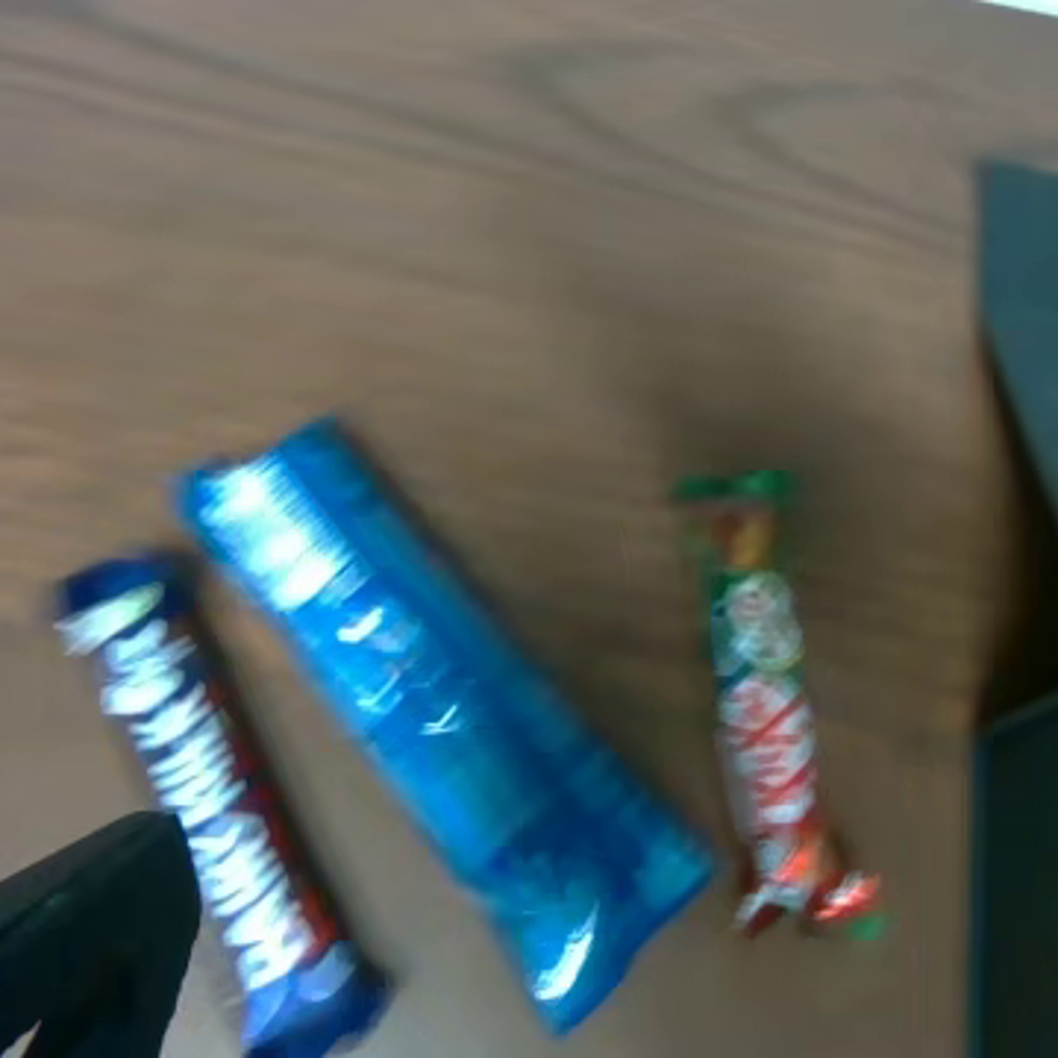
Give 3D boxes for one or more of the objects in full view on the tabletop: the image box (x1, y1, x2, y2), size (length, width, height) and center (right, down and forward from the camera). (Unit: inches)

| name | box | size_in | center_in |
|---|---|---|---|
| blue foil snack bar | [179, 420, 711, 1032] | [6.6, 2.1, 1.7] | [-0.9, 1.8, 10.3] |

